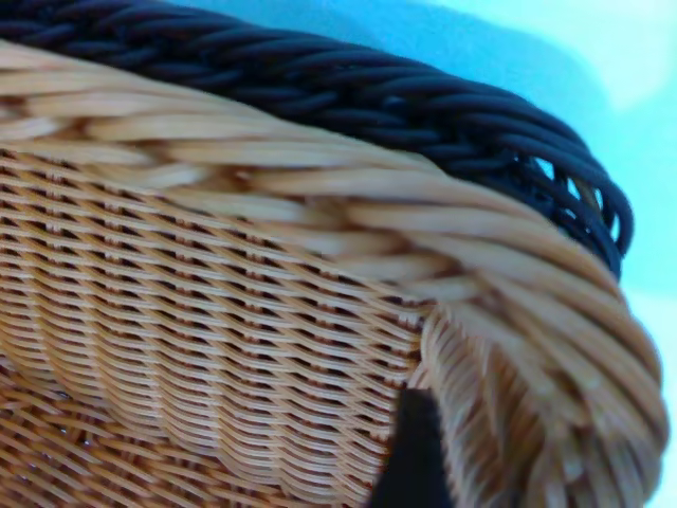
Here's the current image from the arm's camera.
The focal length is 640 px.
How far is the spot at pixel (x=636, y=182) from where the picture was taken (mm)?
about 223 millimetres
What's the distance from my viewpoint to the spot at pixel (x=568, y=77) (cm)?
about 21.7 centimetres
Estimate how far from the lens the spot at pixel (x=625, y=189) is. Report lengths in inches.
about 8.8 inches
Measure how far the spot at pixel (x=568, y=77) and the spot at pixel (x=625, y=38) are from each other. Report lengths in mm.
about 20 millimetres
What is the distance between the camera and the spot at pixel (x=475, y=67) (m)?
about 0.224 metres
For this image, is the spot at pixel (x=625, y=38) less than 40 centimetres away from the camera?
yes
